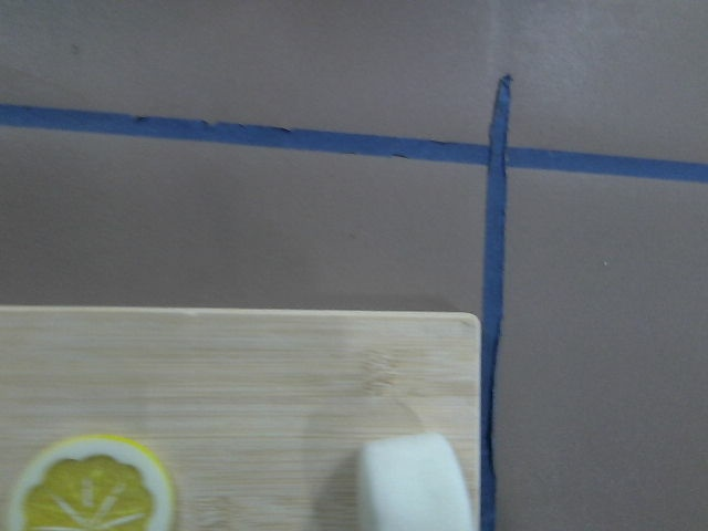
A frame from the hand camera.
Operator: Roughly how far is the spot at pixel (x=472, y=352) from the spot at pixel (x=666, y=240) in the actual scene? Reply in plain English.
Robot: 11.8 centimetres or so.
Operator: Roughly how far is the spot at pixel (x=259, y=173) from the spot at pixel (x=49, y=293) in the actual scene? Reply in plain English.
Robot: 10.4 centimetres or so.
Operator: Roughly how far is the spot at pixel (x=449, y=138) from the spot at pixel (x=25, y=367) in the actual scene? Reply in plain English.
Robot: 20.9 centimetres or so.
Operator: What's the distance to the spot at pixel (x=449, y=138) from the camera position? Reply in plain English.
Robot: I'd say 24.6 centimetres.
